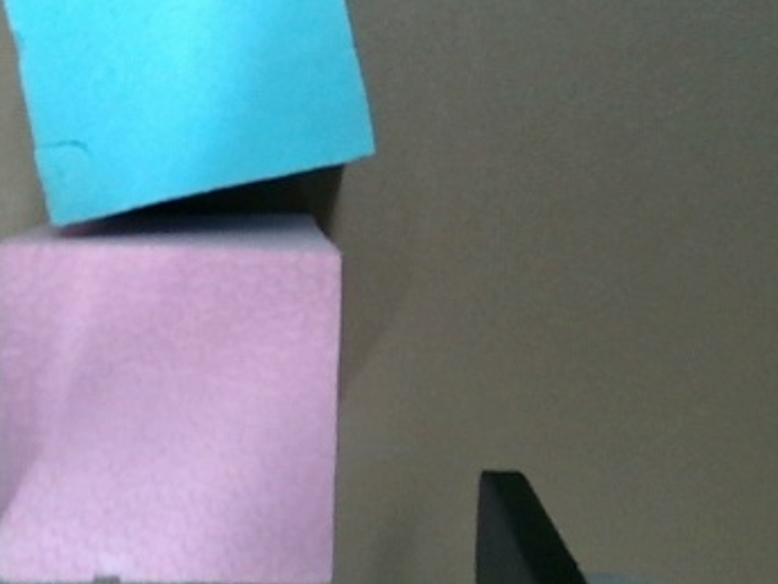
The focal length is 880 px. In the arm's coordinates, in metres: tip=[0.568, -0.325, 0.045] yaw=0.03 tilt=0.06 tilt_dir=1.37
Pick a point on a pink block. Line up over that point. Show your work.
Pink block: at (168, 413)
Going straight down, the gripper lands at: (221, 515)
Error right in the image ≈ -0.008 m
Error up in the image ≈ 0.023 m
Image right, in the arm's axes = (cos(yaw), sin(yaw)) = (cos(0.03), sin(0.03)) = (1.000, 0.030)
Image up, in the arm's axes = (-sin(yaw), cos(yaw)) = (-0.030, 1.000)
Move = error right * image right + error up * image up = -0.008 * (1.000, 0.030) + 0.023 * (-0.030, 1.000) = (-0.009, 0.023) m
New position = tip + move = (0.568, -0.325) + (-0.009, 0.023) = (0.559, -0.302) m
Distance to move = sqrt((-0.009)^2 + 0.023^2) = 0.025 m
Lined up before the move (within 0.02 m)? 0.025 >= 0.02, so no
